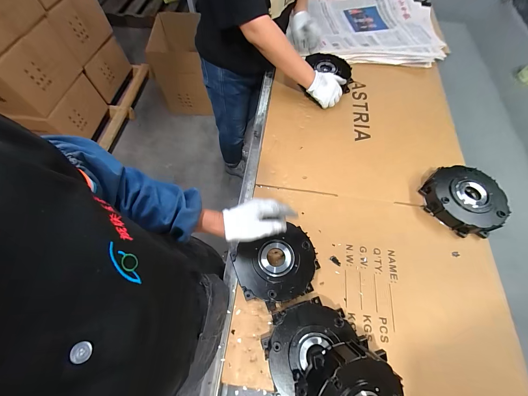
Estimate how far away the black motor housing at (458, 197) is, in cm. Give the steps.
Opposite edges: (431, 173), (502, 226)
Real size ≈ 22.3 cm
Apparent size = sqrt((502 - 431)^2 + (226 - 173)^2) = 89 px
Focal length ≈ 230 px
Distance from the camera = focal length * real size / apparent size = 230 * 22.3 / 89 = 57.6 cm
